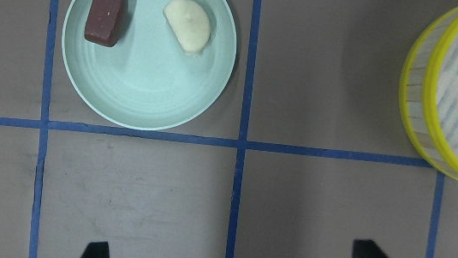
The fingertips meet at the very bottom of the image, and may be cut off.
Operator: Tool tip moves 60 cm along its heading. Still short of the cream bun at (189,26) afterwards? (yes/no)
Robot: No.
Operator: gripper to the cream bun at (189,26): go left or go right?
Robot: It's left for the cream bun at (189,26).
